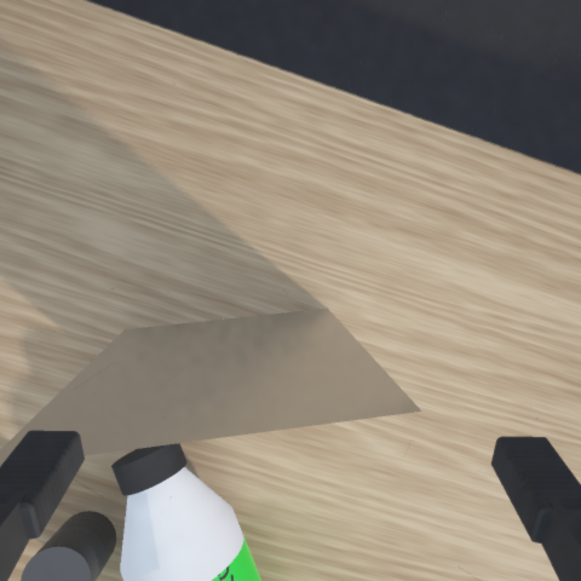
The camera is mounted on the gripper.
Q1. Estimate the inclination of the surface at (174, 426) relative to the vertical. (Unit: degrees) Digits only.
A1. 13

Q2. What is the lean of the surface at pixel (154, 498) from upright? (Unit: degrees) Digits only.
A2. 64

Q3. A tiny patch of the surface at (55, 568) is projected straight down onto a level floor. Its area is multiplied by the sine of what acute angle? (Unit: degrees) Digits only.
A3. 90

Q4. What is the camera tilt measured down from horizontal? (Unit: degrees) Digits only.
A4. 84

